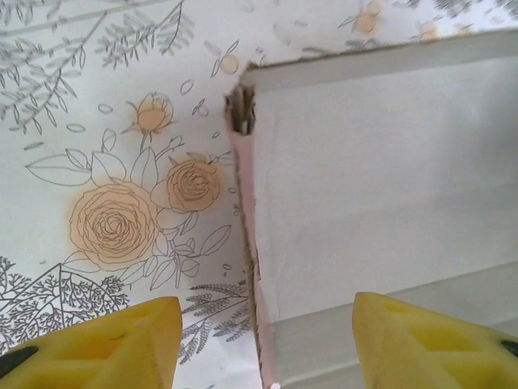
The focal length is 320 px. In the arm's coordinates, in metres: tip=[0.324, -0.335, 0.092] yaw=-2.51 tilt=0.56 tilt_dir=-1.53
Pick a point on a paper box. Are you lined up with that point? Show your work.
Paper box: at (385, 149)
Going straight down, the gripper lands at: (219, 261)
Gap right in the image ≈ 0.100 m
Gap up in the image ≈ 0.061 m
Image right, in the arm's axes = (cos(yaw), sin(yaw)) = (cos(-2.51), sin(-2.51)) = (-0.807, -0.590)
Image up, in the arm's axes = (-sin(yaw), cos(yaw)) = (0.590, -0.807)
Move = gap right × image right + gap up × image up = 0.100 × (-0.807, -0.590) + 0.061 × (0.590, -0.807) = (-0.045, -0.108) m
Goal = tip + move = (0.324, -0.335) + (-0.045, -0.108) = (0.279, -0.443) m
Length of the move = √((-0.045)² + (-0.108)²) = 0.117 m
Lined up (within 0.02 m)? 0.117 ≥ 0.02, so no
